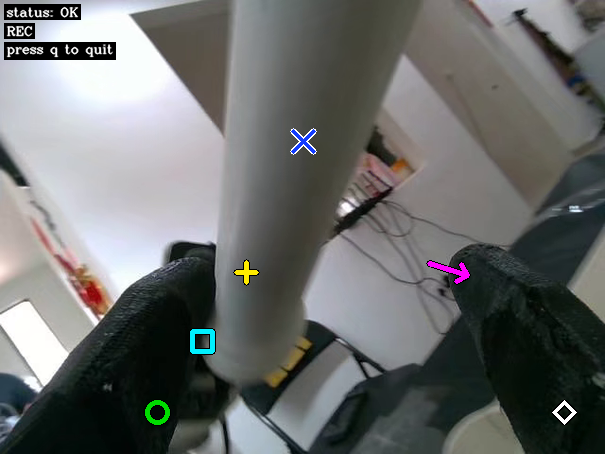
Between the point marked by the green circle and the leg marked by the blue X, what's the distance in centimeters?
5.4
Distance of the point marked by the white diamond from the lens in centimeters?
6.2
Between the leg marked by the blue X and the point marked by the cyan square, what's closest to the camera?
leg marked by the blue X
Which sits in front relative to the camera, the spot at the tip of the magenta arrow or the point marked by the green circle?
point marked by the green circle
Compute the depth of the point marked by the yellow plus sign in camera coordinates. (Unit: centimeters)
8.1
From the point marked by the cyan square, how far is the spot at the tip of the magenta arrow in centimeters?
6.6
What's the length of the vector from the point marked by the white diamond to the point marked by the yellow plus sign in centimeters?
6.1
